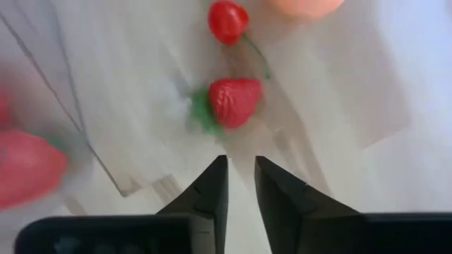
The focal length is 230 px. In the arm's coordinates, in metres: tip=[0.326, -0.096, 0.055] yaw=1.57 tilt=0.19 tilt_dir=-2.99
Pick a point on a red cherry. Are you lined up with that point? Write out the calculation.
Red cherry: at (228, 15)
Going straight down, the gripper lands at: (241, 137)
Gap right in the image ~ -0.010 m
Gap up in the image ~ 0.079 m
Image right, in the arm's axes = (cos(yaw), sin(yaw)) = (cos(1.57), sin(1.57)) = (0.001, 1.000)
Image up, in the arm's axes = (-sin(yaw), cos(yaw)) = (-1.000, 0.001)
Move = gap right * image right + gap up * image up = -0.010 * (0.001, 1.000) + 0.079 * (-1.000, 0.001) = (-0.079, -0.010) m
Goal = tip + move = (0.326, -0.096) + (-0.079, -0.010) = (0.247, -0.106) m
Distance to move = sqrt((-0.079)**2 + (-0.010)**2) = 0.080 m
Lined up (within 0.02 m)? 0.080 >= 0.02, so no
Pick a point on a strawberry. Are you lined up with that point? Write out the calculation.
Strawberry: at (234, 94)
Going straight down, the gripper lands at: (241, 137)
Gap right in the image ~ -0.006 m
Gap up in the image ~ 0.032 m
Image right, in the arm's axes = (cos(yaw), sin(yaw)) = (cos(1.57), sin(1.57)) = (0.001, 1.000)
Image up, in the arm's axes = (-sin(yaw), cos(yaw)) = (-1.000, 0.001)
Move = gap right * image right + gap up * image up = -0.006 * (0.001, 1.000) + 0.032 * (-1.000, 0.001) = (-0.032, -0.006) m
Goal = tip + move = (0.326, -0.096) + (-0.032, -0.006) = (0.294, -0.102) m
Distance to move = sqrt((-0.032)**2 + (-0.006)**2) = 0.033 m
Lined up (within 0.02 m)? 0.033 >= 0.02, so no
